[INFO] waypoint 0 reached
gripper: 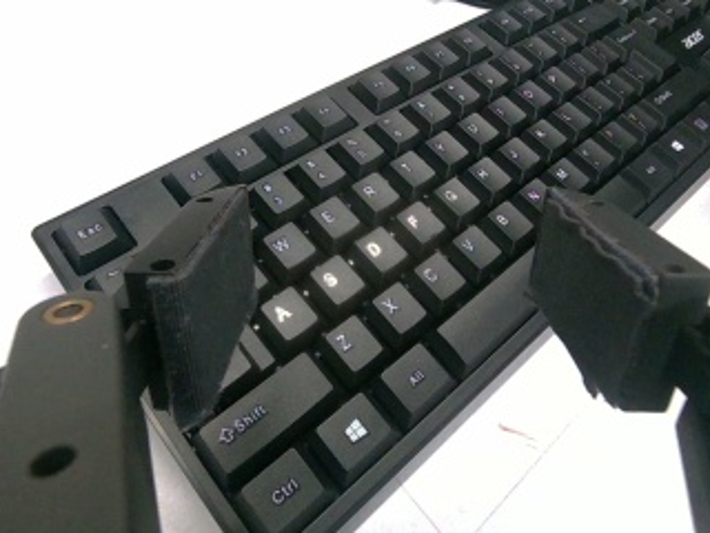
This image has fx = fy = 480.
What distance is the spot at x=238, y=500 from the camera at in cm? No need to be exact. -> 12 centimetres.
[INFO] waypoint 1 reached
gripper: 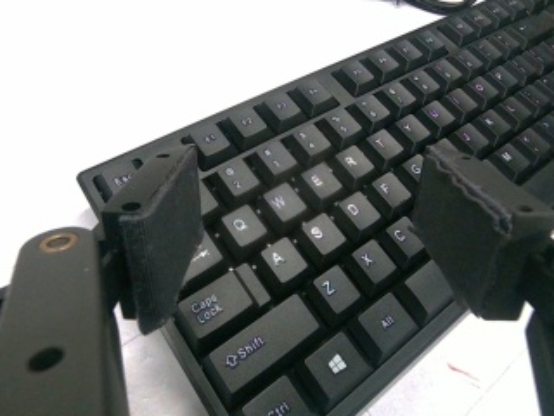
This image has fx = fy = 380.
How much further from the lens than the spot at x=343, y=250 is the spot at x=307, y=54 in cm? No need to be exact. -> 8 centimetres.
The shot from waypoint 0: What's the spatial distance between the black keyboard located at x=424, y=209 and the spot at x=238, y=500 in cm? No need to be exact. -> 11 centimetres.
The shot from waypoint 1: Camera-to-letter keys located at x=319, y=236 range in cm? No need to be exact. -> 14 centimetres.
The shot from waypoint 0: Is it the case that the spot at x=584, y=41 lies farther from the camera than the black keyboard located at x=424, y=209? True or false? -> True.
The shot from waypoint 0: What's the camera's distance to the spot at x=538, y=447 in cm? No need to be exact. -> 15 centimetres.
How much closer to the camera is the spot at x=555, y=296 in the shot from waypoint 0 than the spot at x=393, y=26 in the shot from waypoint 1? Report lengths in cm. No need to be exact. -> 15 centimetres.
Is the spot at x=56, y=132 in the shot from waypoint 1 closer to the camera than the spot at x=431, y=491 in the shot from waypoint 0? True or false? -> False.
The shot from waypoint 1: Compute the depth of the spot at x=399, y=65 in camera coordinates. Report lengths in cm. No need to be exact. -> 19 centimetres.
